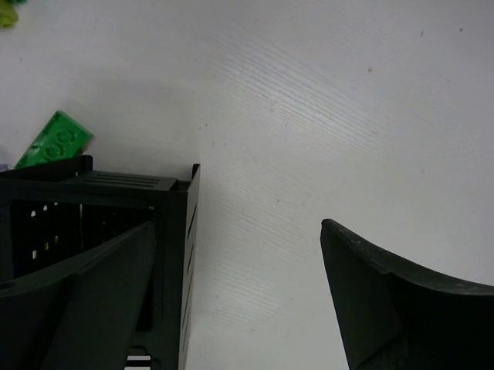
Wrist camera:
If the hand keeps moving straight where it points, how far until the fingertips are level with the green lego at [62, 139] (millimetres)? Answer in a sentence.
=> Ignoring sideways offset, the green lego at [62, 139] is ahead of the fingertips along the approach axis by 118 mm.
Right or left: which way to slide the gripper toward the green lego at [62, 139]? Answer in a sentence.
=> To grasp the green lego at [62, 139], the jaws have to slide left.
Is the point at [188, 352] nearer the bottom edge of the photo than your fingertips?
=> Yes.
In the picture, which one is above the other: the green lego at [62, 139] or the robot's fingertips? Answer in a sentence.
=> The green lego at [62, 139] appears above the robot's fingertips in the picture.
